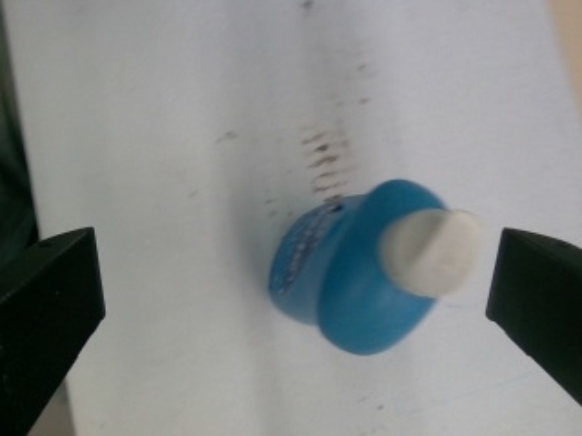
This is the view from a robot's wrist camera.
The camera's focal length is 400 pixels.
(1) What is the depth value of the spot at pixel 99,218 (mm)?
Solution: 301 millimetres
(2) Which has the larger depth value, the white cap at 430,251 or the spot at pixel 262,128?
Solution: the spot at pixel 262,128
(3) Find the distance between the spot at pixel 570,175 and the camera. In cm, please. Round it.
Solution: 39 centimetres
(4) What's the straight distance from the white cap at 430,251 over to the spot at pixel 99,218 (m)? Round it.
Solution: 0.26 metres
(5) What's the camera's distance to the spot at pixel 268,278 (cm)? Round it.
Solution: 32 centimetres
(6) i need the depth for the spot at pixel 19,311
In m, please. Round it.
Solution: 0.06 metres
